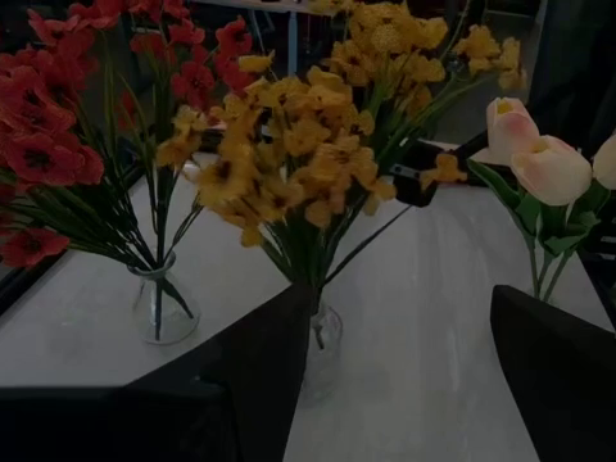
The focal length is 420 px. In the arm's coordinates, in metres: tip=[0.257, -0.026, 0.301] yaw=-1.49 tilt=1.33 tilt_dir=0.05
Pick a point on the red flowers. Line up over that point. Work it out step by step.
Red flowers: pixel (31, 143)
Spot straight below the gripper: below the picture
Error right in the picture ≈ -0.184 m
Error up in the picture ≈ 0.123 m
Picture right, in the arm's axes = (cos(yaw), sin(yaw)) = (cos(-1.49), sin(-1.49)) = (0.081, -0.997)
Picture up, in the arm's axes = (-sin(yaw), cos(yaw)) = (0.997, 0.081)
Move = error right × picture right + error up × picture up = -0.184 × (0.081, -0.997) + 0.123 × (0.997, 0.081) = (0.108, 0.193) m
Target = tip + move = (0.257, -0.026) + (0.108, 0.193) = (0.365, 0.167) m
Length of the move = √(0.108² + 0.193²) = 0.221 m
Lined up before the move (within 0.02 m)? 0.221 ≥ 0.02, so no
